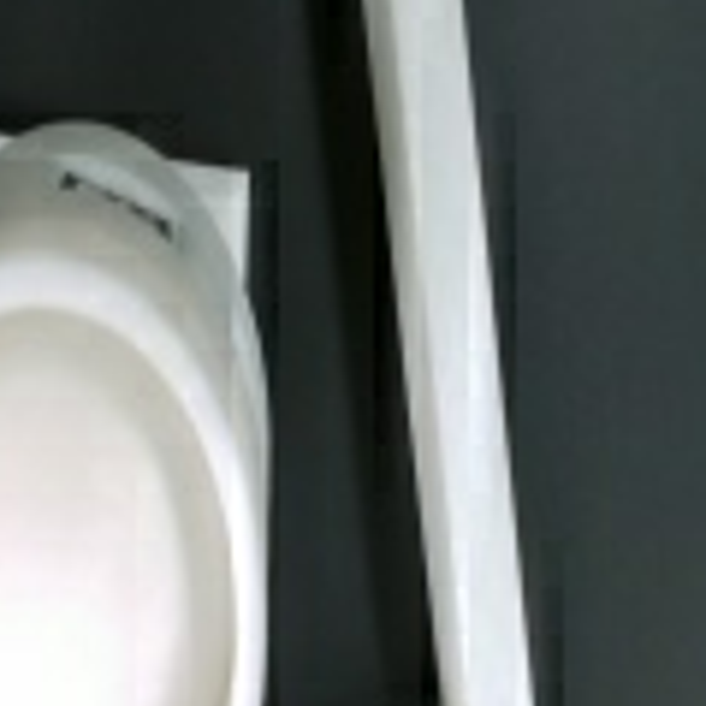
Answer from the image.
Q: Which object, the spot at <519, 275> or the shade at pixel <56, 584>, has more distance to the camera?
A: the spot at <519, 275>
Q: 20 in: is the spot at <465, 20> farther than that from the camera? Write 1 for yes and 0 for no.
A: 0
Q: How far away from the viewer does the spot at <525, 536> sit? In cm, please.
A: around 31.2 cm
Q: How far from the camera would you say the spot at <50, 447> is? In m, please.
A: around 0.144 m
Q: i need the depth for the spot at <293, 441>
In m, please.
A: around 0.292 m
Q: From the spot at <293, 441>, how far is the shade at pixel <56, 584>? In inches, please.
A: around 5.8 in
